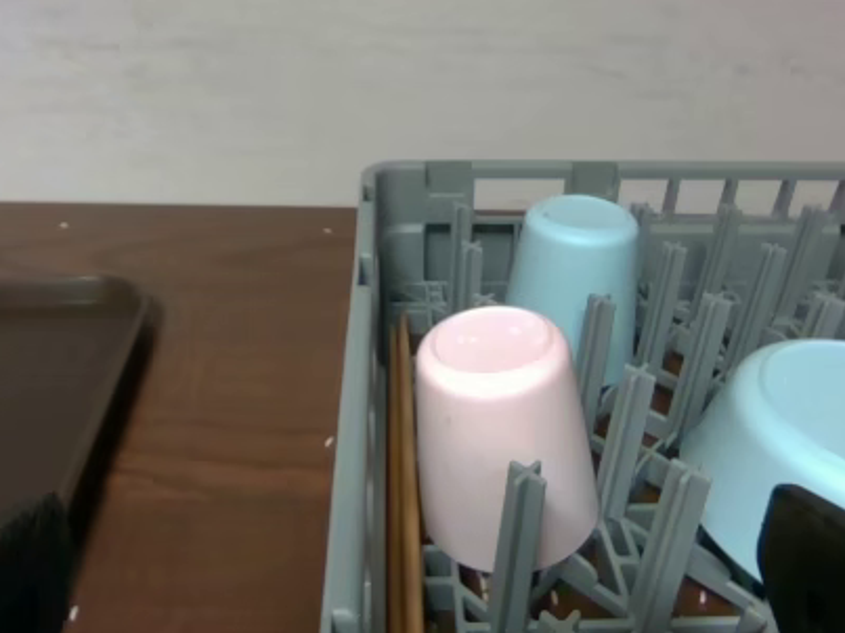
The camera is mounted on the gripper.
Along the tool's pointing axis, how far past the tip is the light blue cup? A rough figure will do. Reply in plain English. Approx. 0.24 m.
Which side of the fingers is the light blue cup on, and how far over? A rough figure will do. Reply in plain English. Just about 0.08 m right.
